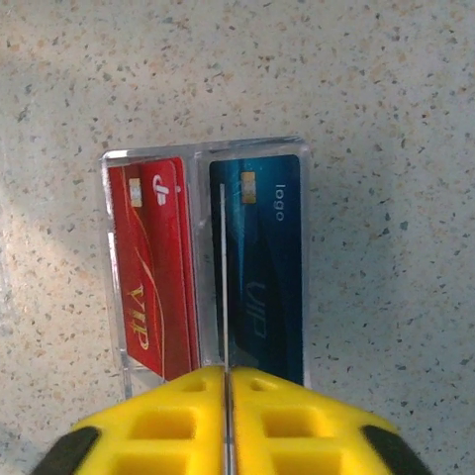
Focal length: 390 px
[request] Should the hand be moved left or right to match up with the credit cards at <169, 262>?
[reply] Left.
[request] In the gripper's own frame, where vertically is the credit cards at <169, 262> compared with the gripper's line of pointing?
[reply] Up: 4 millimetres.
[request] How far must the jaws travel forward to reach the level of the credit cards at <169, 262>?
[reply] Around 53 millimetres.
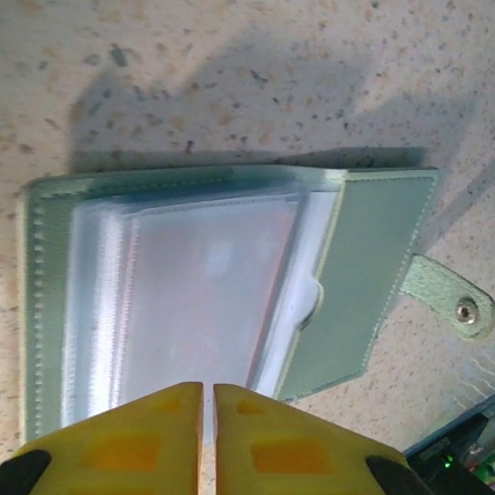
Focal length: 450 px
[request] Should the hand be moved left or right to match up with the snap at <466, 312>?
[reply] Right.
[request] How far must the jaws travel forward to reach the level of the snap at <466, 312>?
[reply] Around 83 millimetres.
